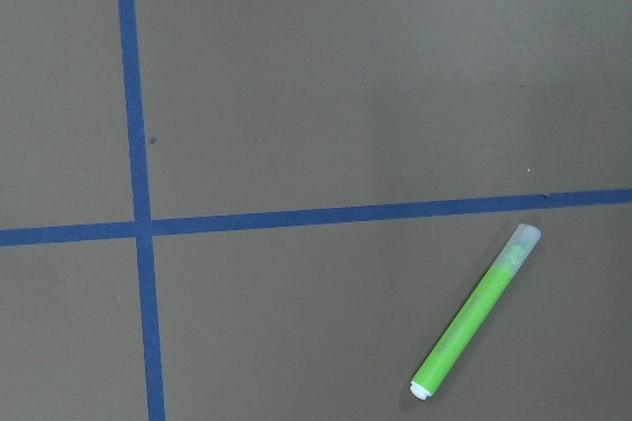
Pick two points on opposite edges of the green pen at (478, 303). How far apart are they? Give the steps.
True size ≈ 13.5 cm
Edge pixels: (416, 396), (532, 225)
Size in pixels = √((532 - 416)² + (396 - 225)²) = 207 px
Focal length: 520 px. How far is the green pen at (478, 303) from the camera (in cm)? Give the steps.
Depth = focal length × true size / size in pixels = 520 × 13.5 / 207 = 33.9 cm
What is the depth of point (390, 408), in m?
0.34
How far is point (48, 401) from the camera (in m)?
0.32
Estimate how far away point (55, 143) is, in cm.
32.2
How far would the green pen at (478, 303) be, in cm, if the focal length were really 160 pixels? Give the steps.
Depth = focal length × true size / size in pixels = 160 × 13.5 / 207 = 10.4 cm
